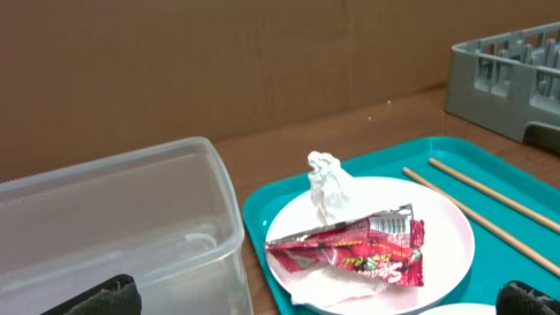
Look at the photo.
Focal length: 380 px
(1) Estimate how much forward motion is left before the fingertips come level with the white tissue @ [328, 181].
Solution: 21 centimeters
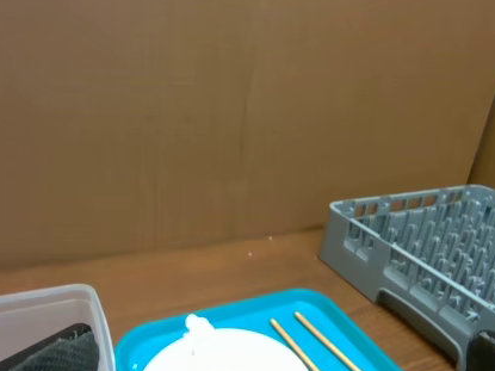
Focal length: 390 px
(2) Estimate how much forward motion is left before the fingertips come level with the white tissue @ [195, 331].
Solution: 29 centimeters
